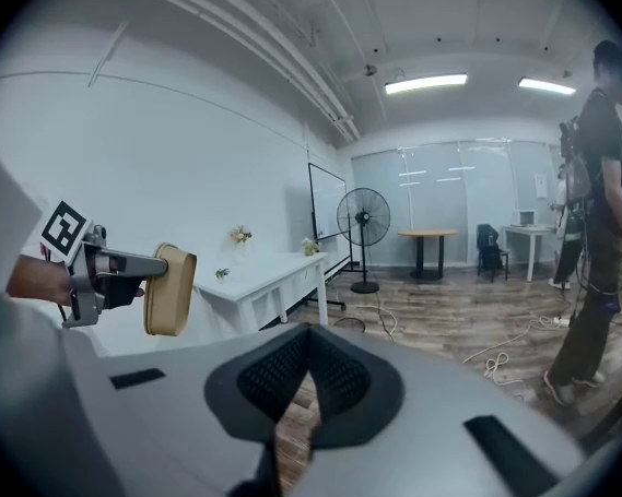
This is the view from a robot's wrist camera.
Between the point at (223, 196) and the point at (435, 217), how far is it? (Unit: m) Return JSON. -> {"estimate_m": 3.47}
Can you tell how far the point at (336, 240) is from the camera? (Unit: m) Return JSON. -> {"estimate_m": 3.12}
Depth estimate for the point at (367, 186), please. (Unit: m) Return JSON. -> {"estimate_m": 3.27}
